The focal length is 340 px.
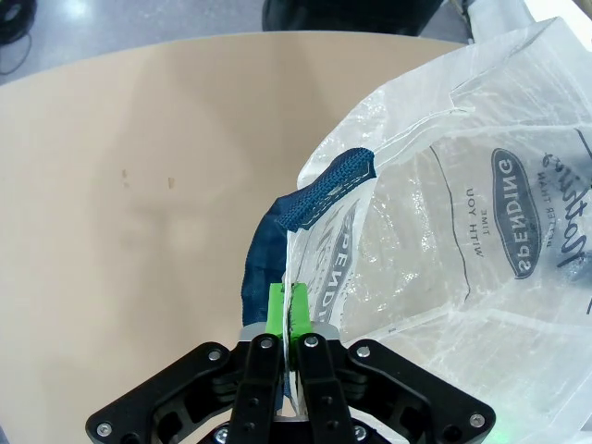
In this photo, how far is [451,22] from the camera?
52.26 inches

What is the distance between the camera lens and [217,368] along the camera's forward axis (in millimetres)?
96

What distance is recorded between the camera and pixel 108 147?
1.156 ft

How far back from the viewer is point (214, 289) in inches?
14.67

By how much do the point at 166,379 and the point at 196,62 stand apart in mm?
391

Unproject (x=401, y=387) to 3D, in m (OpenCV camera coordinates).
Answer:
(0.032, 0.048, 0.088)

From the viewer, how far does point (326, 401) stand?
82 millimetres

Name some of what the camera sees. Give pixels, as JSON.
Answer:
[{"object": "navy strap", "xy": [314, 193]}]

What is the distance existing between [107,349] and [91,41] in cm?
128.7

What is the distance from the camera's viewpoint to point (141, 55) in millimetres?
361

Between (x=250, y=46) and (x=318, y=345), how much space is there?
396mm

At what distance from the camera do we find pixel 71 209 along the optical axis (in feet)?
1.119

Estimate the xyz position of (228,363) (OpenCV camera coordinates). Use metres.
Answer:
(-0.021, 0.044, 0.100)

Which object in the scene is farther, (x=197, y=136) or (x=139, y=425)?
(x=197, y=136)

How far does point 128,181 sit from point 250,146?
15.1cm

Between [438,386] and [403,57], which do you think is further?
[403,57]

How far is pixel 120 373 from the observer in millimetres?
346

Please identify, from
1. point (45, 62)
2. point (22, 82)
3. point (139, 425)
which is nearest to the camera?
point (139, 425)
